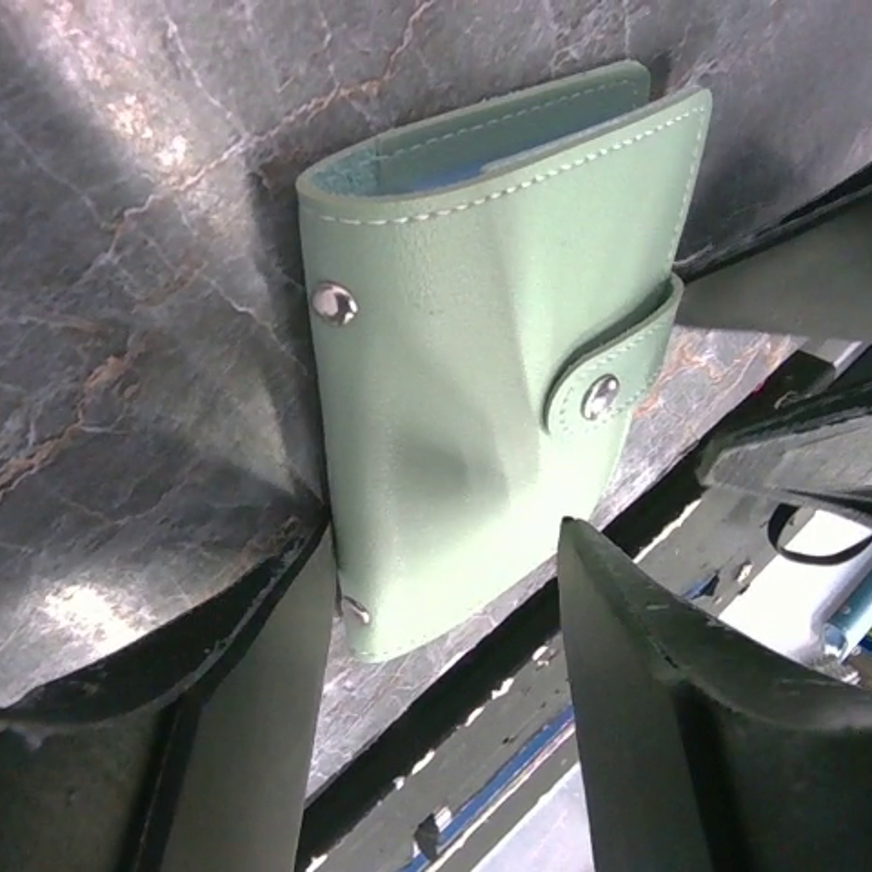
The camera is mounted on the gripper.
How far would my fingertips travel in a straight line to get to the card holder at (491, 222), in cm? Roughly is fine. 6cm
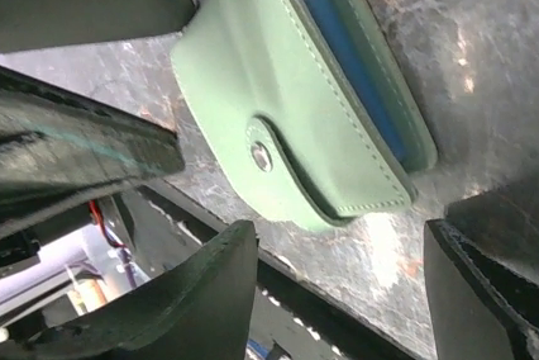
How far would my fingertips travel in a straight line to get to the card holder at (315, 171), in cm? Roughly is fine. 2cm
